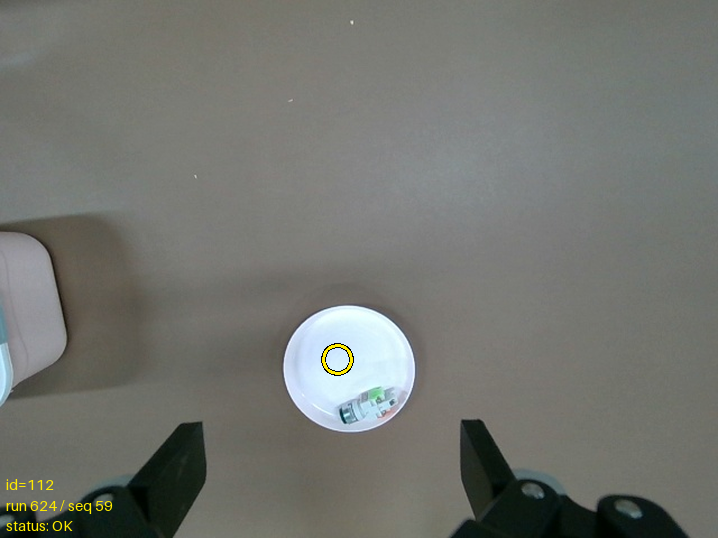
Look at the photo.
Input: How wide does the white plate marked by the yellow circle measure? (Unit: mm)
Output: 183 mm
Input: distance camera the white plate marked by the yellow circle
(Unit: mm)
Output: 611 mm
